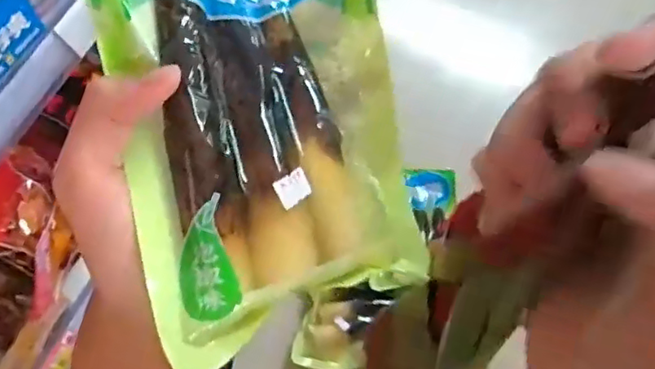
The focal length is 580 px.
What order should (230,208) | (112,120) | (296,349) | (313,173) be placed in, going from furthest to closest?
(296,349) > (313,173) > (230,208) > (112,120)

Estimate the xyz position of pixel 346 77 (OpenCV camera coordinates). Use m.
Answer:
(0.008, -0.052, 0.282)

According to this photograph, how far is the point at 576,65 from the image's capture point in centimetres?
21.3

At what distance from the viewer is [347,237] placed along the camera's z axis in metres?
0.269

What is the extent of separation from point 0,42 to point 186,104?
243mm

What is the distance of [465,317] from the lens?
0.261 m

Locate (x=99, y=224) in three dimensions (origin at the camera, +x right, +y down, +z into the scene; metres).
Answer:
(-0.087, 0.015, 0.212)

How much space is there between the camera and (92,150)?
0.685 ft

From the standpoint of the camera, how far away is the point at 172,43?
225 millimetres

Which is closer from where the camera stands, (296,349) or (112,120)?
(112,120)

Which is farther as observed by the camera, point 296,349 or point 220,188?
point 296,349

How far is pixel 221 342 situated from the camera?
0.740ft

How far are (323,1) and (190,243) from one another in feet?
0.436

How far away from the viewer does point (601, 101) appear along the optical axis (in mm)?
210

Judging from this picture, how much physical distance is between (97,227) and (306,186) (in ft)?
0.296

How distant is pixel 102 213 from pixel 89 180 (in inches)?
0.54

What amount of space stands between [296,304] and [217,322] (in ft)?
2.183

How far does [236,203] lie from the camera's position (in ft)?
0.765

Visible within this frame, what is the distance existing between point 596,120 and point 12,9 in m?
0.362

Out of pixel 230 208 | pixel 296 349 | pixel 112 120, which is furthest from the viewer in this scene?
pixel 296 349

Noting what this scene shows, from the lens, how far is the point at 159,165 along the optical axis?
22.3cm

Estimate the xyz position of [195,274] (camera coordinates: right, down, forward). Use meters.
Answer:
(-0.051, 0.034, 0.221)
